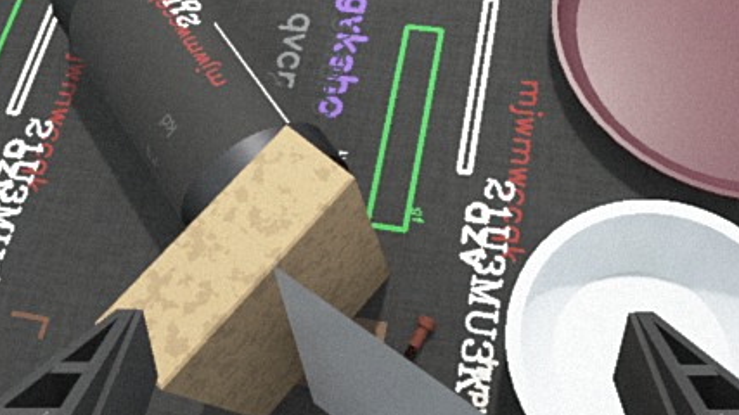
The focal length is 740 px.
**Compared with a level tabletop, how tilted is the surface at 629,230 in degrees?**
Approx. 69 deg

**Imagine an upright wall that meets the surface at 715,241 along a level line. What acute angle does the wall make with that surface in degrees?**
Approx. 13 deg

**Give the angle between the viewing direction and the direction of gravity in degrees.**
Approx. 21 deg

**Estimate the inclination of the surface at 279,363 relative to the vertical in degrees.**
Approx. 0 deg

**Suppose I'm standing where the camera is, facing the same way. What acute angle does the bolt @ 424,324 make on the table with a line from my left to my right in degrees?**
Approx. 59 deg

